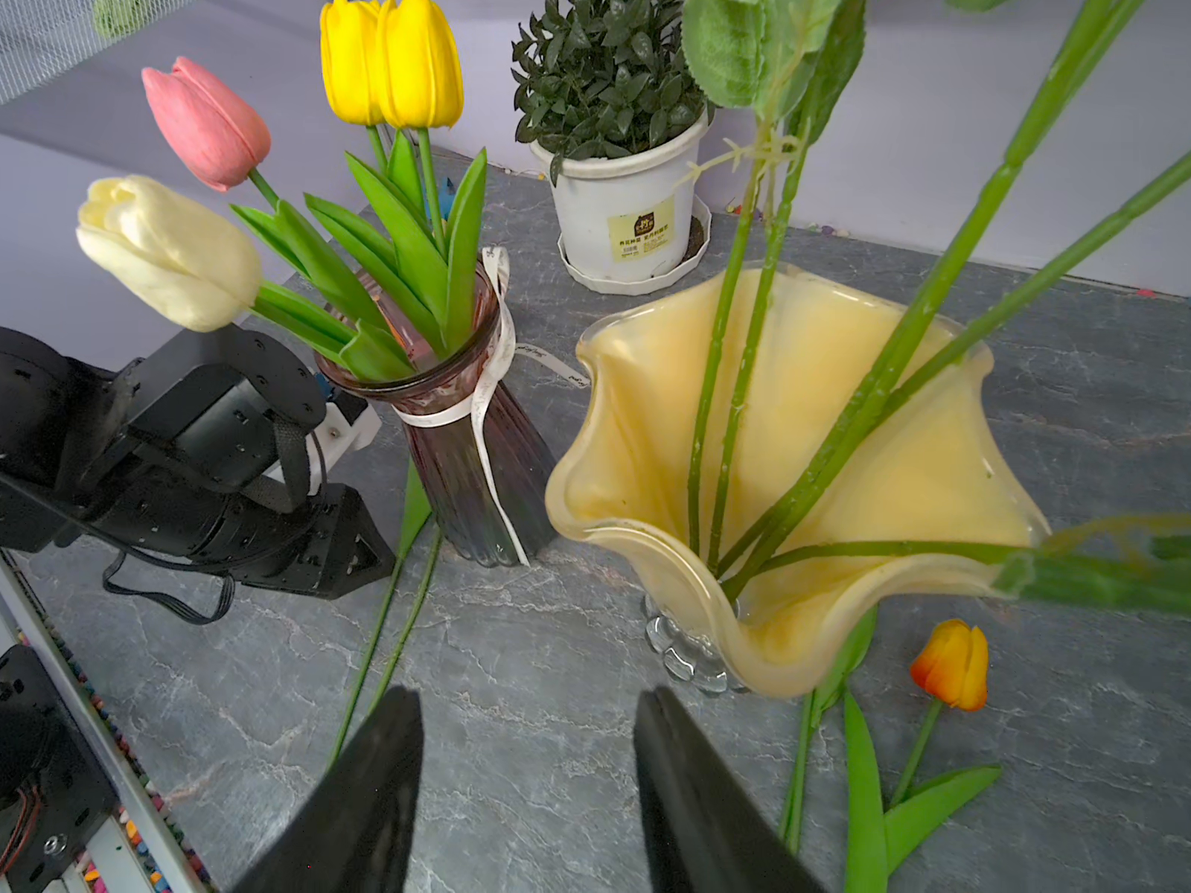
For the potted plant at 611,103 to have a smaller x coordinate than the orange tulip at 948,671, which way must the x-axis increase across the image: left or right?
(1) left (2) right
2
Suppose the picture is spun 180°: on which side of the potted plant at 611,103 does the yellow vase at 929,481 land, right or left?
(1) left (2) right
1
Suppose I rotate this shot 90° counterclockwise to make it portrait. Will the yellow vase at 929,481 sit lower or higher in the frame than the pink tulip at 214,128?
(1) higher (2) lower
1
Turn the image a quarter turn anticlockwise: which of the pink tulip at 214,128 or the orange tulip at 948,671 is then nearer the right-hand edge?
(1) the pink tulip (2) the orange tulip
2
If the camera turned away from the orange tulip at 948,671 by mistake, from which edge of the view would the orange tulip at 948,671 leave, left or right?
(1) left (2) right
2
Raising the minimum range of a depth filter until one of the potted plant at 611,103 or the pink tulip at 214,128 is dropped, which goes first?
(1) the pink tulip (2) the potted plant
1
